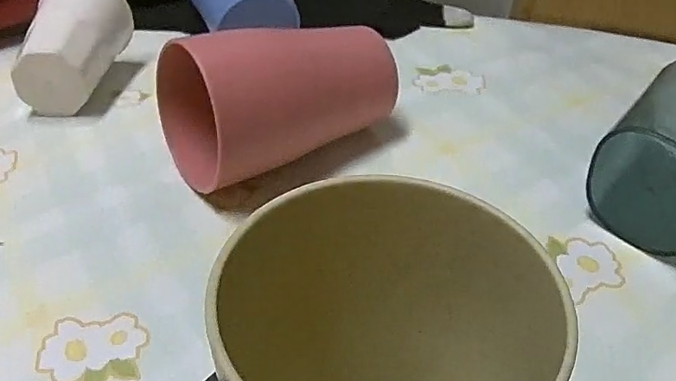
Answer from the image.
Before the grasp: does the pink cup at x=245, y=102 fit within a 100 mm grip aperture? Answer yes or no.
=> yes
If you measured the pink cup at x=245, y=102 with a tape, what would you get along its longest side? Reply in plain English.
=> I make the pink cup at x=245, y=102 about 114 mm.
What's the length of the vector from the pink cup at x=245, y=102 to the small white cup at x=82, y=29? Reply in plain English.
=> Roughly 136 mm in a straight line.
